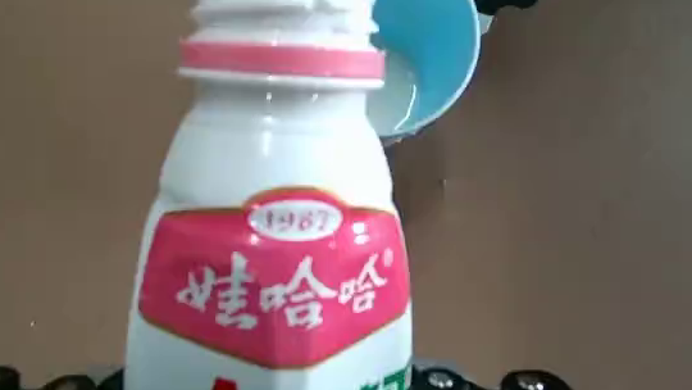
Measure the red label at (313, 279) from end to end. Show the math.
Real size ~ 4.7 cm
Opposite edges: (144, 279), (408, 279)
Apparent size = 408 - 144 = 264 px
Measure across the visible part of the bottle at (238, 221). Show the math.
Real size ~ 4.5 cm
Opposite edges: (148, 221), (399, 221)
Apparent size = 399 - 148 = 251 px
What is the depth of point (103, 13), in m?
0.27
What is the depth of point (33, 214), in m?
0.25
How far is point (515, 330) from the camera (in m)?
0.23
